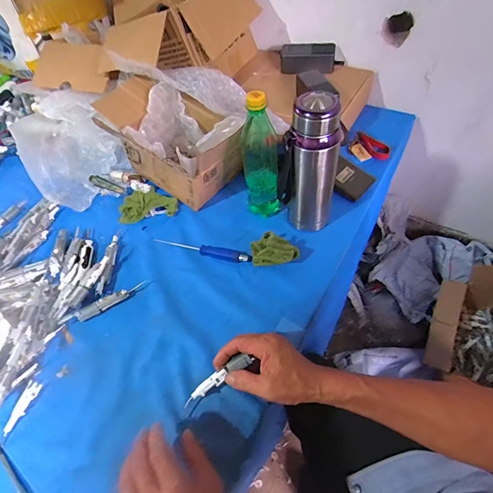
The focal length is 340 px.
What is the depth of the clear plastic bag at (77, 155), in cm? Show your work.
Edges: (21, 85), (87, 208)
Actual size ~ 32.1 cm
Size in the image = sqrt((87 - 21)**2 + (208 - 85)**2) = 140 px
Distance from the camera = focal length * actual size / size in the image = 340 * 32.1 / 140 = 78.0 cm
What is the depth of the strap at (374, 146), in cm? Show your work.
Edges: (357, 137), (390, 155)
Actual size ~ 8.2 cm
Size in the image = sqrt((390 - 357)**2 + (155 - 137)**2) = 38 px
Distance from the camera = focal length * actual size / size in the image = 340 * 8.2 / 38 = 73.4 cm
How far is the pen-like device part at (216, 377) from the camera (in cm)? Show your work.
Edges: (184, 405), (256, 358)
Actual size ~ 11.6 cm
Size in the image = sqrt((256 - 184)**2 + (405 - 358)**2) = 86 px
Distance from the camera = focal length * actual size / size in the image = 340 * 11.6 / 86 = 45.9 cm
